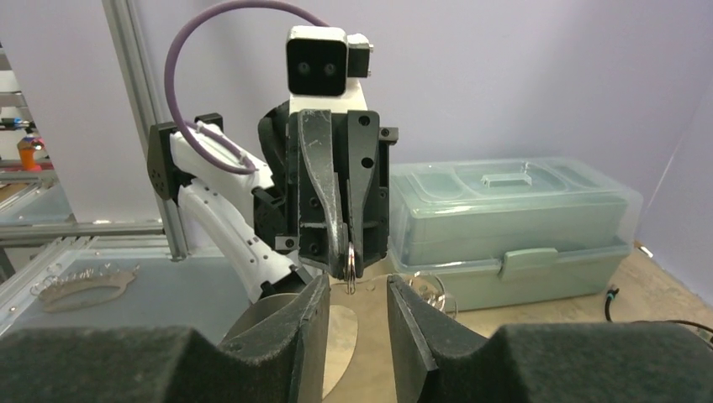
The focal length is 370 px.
viewer distance to the spot at x=298, y=162: 24 cm.
the spot at x=176, y=253 to the spot at x=319, y=216 dist: 64 cm.
the spot at x=330, y=203 / the spot at x=456, y=132 distance: 57 cm.
the spot at x=566, y=282 vs the spot at x=319, y=216 closest: The spot at x=319, y=216.
the spot at x=330, y=203 vs the spot at x=359, y=154 nearer: The spot at x=330, y=203.
depth reading for the spot at x=456, y=132: 71 cm.
estimated depth of the spot at x=176, y=253: 75 cm.
